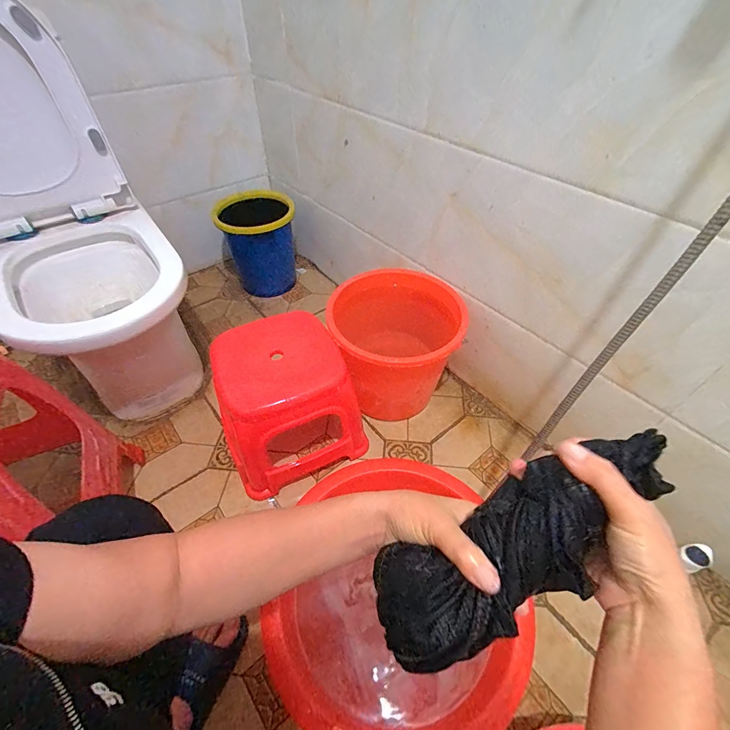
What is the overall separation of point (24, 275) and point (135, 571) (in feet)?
2.63

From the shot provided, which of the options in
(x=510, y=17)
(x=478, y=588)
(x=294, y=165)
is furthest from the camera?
(x=294, y=165)

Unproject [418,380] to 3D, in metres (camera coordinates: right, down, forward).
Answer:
(0.123, 0.037, 0.832)

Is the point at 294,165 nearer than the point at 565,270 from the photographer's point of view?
No

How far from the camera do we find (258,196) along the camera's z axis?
1192 mm

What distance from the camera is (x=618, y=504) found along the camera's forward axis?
9.82 inches

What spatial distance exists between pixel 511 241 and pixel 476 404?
444mm

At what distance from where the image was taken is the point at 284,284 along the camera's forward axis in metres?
1.30

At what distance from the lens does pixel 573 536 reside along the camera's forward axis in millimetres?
259

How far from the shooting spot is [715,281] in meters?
0.51

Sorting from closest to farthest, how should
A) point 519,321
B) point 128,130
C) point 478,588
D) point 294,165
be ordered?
point 478,588 < point 519,321 < point 128,130 < point 294,165

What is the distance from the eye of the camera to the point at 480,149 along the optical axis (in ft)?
2.28

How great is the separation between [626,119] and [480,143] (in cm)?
24.9

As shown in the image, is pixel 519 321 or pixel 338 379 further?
pixel 519 321

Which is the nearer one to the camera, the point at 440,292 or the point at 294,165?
the point at 440,292

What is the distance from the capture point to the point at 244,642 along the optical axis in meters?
0.63

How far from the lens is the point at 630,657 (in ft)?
0.76

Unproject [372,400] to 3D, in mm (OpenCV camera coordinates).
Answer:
(18, 85, 869)

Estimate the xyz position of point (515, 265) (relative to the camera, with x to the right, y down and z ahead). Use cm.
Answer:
(31.8, -21.0, 76.4)

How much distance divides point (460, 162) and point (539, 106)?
0.582ft

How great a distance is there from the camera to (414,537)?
0.31 metres

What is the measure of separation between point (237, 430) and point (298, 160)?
931mm

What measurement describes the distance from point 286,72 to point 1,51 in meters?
0.62
